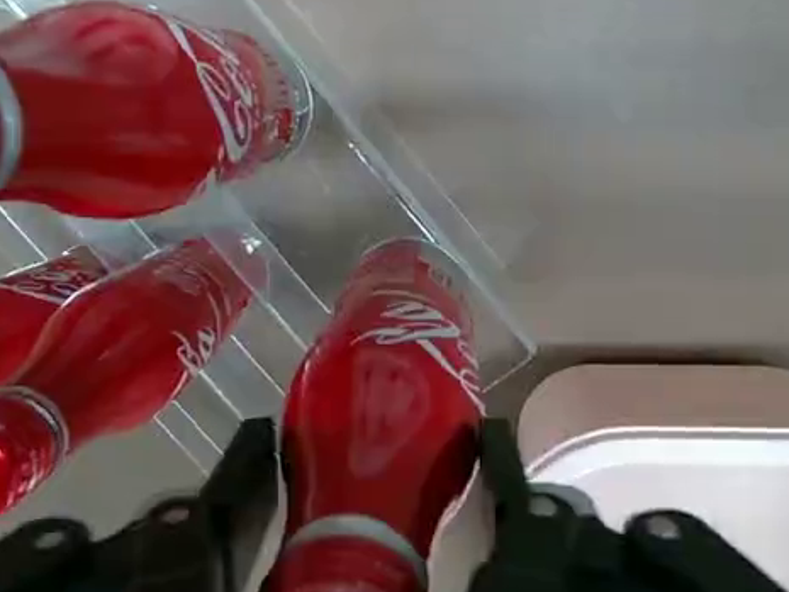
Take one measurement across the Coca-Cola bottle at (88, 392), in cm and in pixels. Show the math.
True span: about 3.8 cm
Opposite edges: (39, 340), (123, 429)
Span in the image = sqrt((123 - 39)^2 + (429 - 340)^2) = 122 px
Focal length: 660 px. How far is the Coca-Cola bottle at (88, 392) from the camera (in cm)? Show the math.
Distance = focal length * true span / span in the image = 660 * 3.8 / 122 = 20.6 cm
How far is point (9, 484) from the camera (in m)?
0.161
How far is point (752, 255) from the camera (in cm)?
40.9
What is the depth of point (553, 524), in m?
0.100
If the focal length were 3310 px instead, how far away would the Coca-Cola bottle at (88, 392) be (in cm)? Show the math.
Distance = focal length * true span / span in the image = 3310 * 3.8 / 122 = 103.1 cm
